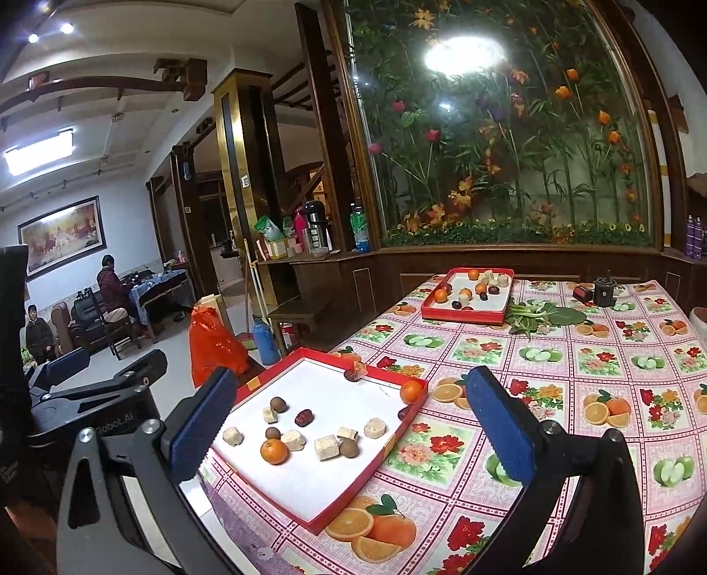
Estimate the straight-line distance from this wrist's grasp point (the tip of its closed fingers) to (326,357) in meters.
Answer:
0.375

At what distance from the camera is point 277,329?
5.707ft

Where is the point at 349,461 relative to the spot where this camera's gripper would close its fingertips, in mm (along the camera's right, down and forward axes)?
(-2, 164, 149)

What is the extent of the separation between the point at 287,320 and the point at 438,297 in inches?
46.47

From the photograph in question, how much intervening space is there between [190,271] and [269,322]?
2.079m

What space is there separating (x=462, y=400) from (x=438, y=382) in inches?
2.39

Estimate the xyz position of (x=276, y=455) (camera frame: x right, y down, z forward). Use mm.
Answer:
(-88, 196, 276)

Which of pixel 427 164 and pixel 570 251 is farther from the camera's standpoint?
pixel 427 164

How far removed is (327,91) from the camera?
5.148 ft

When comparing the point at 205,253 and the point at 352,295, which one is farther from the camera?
the point at 205,253

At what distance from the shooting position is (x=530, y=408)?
292 millimetres

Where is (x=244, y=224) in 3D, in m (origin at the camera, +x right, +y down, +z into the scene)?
(-0.935, -0.595, 2.231)

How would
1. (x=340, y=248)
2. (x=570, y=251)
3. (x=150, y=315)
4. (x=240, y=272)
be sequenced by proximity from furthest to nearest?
(x=240, y=272), (x=150, y=315), (x=340, y=248), (x=570, y=251)

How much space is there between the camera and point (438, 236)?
149.8cm

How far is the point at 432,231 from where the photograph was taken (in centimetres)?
150.9

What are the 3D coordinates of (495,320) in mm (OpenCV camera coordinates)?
(309, 60, 520)

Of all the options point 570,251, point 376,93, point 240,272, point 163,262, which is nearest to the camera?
point 570,251

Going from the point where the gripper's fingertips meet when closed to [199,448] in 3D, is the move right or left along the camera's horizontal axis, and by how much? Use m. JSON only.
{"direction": "left", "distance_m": 0.051}

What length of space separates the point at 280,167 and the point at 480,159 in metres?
1.732

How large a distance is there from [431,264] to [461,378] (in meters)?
1.187

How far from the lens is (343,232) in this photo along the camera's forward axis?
5.861 ft

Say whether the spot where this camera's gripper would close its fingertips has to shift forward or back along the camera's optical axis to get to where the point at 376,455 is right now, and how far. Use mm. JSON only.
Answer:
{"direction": "forward", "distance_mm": 132}

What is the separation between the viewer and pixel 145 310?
9.115ft

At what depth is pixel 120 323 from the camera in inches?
99.74

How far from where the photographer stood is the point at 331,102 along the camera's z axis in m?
1.611

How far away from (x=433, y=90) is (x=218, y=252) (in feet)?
15.947
